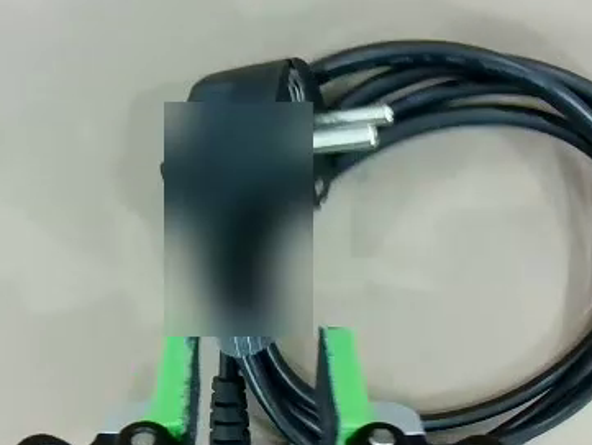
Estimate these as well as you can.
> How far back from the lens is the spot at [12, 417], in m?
0.202 m.
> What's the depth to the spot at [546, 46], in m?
0.161 m.
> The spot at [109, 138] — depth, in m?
0.168 m.
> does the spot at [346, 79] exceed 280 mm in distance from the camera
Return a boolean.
False
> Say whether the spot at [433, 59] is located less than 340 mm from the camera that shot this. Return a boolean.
True
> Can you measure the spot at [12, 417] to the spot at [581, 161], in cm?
22.3 cm.
